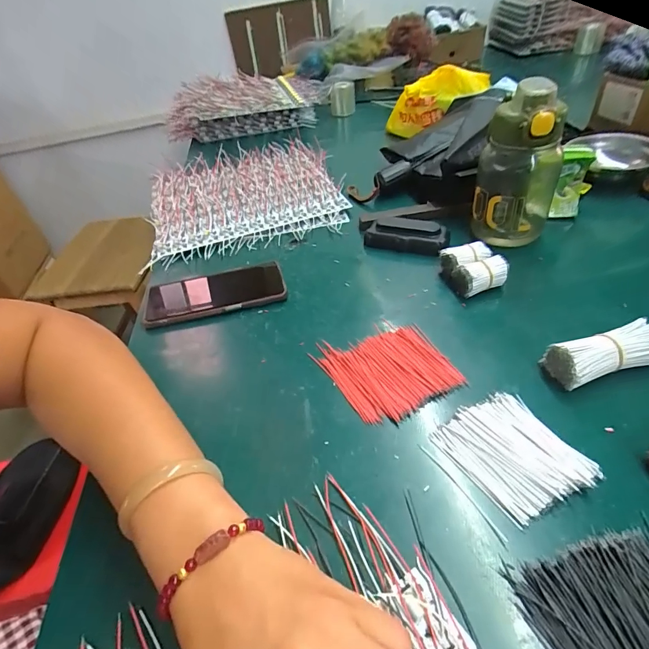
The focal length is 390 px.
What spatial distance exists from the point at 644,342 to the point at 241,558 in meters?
0.340

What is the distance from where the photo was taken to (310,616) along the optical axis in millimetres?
168

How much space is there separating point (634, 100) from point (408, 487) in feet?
2.215

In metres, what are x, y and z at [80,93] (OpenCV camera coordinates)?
(-0.649, -0.615, 1.031)

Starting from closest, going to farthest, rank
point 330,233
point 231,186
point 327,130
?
1. point 330,233
2. point 231,186
3. point 327,130

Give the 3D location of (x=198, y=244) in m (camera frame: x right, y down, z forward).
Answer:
(-0.178, -0.113, 0.547)

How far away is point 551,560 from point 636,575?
42mm

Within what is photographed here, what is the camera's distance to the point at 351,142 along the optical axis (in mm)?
884

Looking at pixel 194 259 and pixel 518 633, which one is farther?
pixel 194 259

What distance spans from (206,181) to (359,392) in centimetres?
51.8

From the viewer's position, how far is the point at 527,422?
0.981ft

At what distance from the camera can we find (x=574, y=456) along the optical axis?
0.277m

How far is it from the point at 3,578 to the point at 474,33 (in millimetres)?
1403

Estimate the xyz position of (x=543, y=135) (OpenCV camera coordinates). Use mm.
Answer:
(217, -187, 384)

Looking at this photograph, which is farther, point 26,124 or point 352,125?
point 26,124

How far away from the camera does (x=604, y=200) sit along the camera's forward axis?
52.6cm

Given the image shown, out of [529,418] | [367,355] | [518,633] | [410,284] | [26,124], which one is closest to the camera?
[518,633]

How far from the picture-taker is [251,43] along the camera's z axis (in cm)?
116.0

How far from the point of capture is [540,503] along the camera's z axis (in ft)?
0.850

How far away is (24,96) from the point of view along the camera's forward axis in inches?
42.51

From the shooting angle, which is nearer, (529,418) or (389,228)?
(529,418)

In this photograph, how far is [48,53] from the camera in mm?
980
